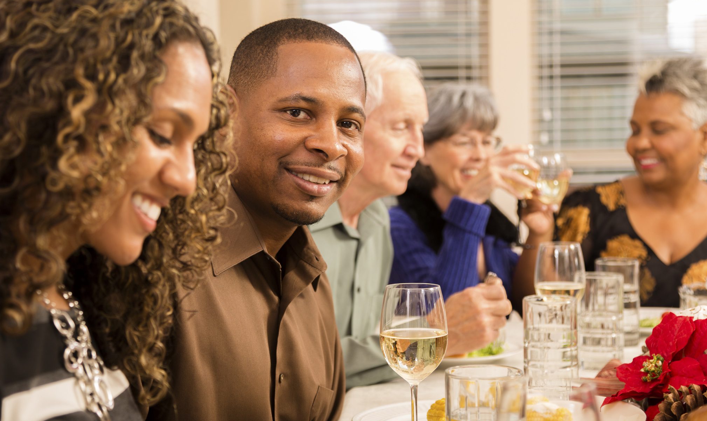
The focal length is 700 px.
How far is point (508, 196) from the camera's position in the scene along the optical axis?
378 cm

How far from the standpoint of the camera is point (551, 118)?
3833 mm

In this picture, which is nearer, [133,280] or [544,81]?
[133,280]

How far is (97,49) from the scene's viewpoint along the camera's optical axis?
26.7 inches

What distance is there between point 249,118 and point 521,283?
155 cm

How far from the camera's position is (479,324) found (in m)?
1.57

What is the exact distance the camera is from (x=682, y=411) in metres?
0.97

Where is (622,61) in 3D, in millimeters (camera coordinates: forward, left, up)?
(3797, -1468, 814)

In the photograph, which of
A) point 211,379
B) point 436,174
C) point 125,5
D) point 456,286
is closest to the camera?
point 125,5

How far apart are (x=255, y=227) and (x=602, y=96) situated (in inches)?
121

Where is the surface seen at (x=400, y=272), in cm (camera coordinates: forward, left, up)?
(249, -17, -22)

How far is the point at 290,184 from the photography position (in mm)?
1320

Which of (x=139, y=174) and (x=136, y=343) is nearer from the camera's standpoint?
(x=139, y=174)

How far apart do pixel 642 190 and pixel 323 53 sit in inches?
75.8

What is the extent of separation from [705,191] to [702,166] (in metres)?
0.12

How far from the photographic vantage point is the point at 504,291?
5.34 ft

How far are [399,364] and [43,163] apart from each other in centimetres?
62

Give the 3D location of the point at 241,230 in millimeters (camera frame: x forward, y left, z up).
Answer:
(1256, 202, -36)

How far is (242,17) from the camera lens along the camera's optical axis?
368cm

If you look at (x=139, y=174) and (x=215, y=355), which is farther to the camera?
(x=215, y=355)

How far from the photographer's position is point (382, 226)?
7.26 feet

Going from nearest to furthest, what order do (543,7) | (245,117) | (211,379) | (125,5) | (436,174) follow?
(125,5) < (211,379) < (245,117) < (436,174) < (543,7)

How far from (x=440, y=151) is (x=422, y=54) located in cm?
126
